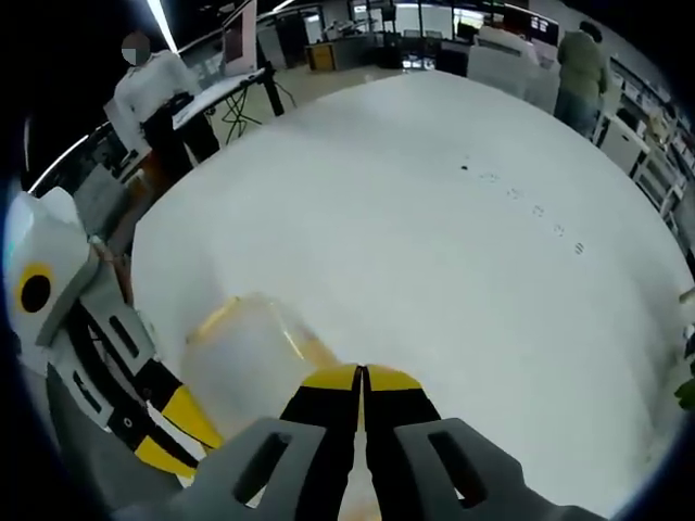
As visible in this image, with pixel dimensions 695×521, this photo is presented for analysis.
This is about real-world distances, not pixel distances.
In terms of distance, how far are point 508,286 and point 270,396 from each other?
0.264 meters

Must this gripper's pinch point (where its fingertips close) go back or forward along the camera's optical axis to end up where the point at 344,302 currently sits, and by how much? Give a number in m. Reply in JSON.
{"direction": "forward", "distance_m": 0.095}

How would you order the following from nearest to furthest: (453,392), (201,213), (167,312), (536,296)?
(453,392)
(536,296)
(167,312)
(201,213)

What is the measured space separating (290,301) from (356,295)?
0.229 ft

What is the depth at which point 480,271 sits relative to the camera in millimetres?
218

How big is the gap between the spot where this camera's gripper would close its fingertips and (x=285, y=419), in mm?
77

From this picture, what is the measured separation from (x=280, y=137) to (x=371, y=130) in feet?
0.669

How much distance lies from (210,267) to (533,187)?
1.641 feet

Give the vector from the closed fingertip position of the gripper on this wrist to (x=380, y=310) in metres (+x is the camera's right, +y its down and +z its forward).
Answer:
(0.011, -0.011, 0.086)

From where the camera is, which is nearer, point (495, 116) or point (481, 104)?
point (495, 116)

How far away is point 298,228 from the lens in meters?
0.281

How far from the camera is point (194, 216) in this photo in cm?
33.9

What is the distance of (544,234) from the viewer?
8.95 inches

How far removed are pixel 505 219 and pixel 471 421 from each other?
0.775 feet

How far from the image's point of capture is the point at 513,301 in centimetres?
19.6

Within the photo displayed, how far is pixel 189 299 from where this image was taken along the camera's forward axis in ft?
0.819

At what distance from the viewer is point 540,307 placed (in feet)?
0.608

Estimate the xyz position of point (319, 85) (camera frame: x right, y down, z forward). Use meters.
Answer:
(-0.598, -2.909, 2.882)

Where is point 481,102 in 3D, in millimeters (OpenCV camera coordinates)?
(353, -455, 458)

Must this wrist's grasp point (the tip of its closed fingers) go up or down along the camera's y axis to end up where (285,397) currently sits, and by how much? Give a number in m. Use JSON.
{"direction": "down", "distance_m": 0.070}

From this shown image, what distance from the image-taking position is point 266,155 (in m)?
0.398

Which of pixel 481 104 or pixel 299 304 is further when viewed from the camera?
pixel 481 104

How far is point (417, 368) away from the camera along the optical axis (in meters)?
0.181

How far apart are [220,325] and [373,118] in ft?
1.530

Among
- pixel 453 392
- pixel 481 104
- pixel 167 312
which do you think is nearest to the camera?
pixel 453 392

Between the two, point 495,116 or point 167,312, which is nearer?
point 167,312

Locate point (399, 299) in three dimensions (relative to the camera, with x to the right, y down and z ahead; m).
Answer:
(0.041, 0.034, 0.217)
